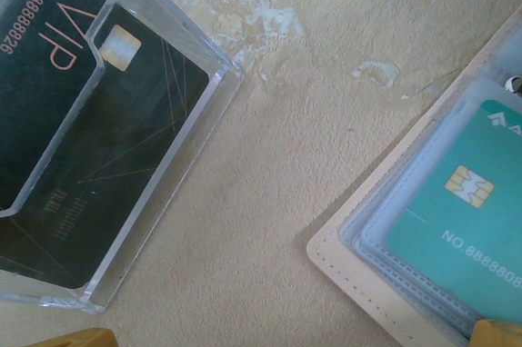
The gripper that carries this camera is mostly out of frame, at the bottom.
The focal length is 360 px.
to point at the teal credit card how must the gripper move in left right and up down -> 5.5 cm to the right; 2.5 cm up
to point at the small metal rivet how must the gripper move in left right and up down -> 6.7 cm to the right; 6.0 cm up
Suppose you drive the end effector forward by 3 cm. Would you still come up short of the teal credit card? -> No
